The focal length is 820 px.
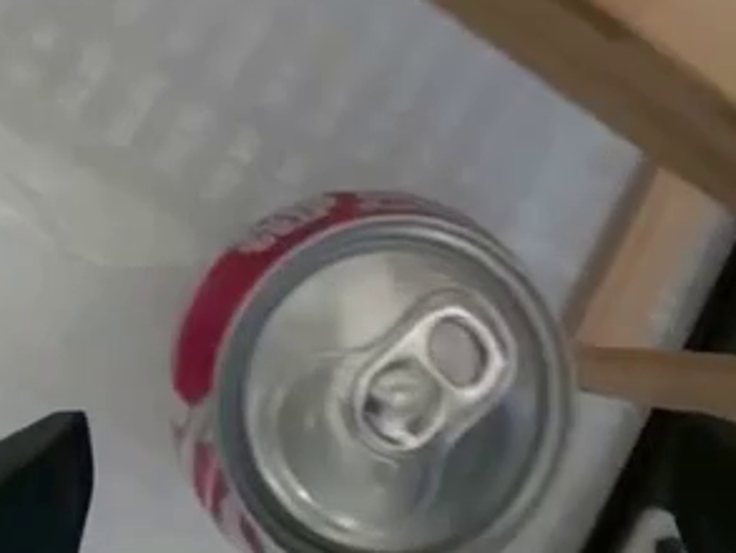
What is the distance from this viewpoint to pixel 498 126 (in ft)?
0.825

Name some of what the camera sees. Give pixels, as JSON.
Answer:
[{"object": "red cola can", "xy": [375, 390]}]

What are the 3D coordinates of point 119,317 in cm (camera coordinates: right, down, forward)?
(-6.8, 1.1, 22.0)

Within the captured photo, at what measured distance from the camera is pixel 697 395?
0.709ft

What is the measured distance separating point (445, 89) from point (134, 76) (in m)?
0.090

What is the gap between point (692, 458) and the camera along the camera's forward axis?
107mm

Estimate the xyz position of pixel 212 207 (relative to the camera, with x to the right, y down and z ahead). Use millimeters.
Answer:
(-44, -19, 228)

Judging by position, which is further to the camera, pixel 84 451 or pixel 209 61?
pixel 209 61

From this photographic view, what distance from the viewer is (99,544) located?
21.5 centimetres

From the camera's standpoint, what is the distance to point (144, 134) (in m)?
0.224

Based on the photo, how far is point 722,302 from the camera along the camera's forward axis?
0.851 ft

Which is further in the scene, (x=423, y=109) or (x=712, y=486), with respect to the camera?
(x=423, y=109)

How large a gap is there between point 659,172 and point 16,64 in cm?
19.0

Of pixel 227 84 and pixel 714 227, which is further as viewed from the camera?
pixel 714 227

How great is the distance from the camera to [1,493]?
0.076 m

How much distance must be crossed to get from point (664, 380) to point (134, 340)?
0.144 meters

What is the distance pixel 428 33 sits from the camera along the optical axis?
247 mm

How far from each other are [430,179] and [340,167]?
0.027 m
